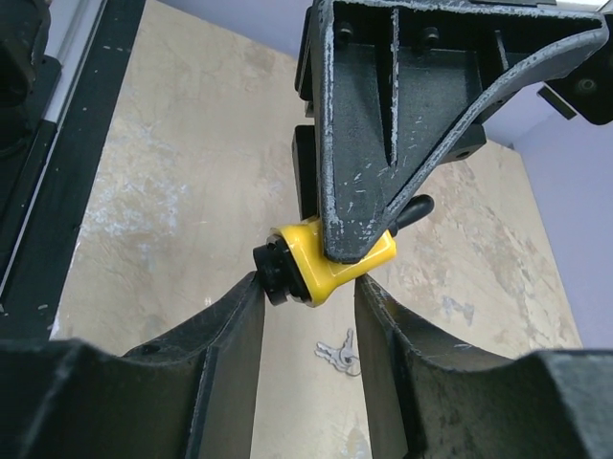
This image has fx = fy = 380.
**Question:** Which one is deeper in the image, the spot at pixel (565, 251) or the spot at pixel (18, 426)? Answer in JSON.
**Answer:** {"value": "spot at pixel (565, 251)"}

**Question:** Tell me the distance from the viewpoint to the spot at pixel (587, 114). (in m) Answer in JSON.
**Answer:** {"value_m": 0.180}

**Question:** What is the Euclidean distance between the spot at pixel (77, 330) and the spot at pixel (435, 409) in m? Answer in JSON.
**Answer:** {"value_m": 0.312}

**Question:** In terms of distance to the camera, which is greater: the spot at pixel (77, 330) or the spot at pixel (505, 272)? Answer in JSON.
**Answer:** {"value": "spot at pixel (505, 272)"}

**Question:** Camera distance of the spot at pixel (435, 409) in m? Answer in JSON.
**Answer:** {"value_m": 0.055}

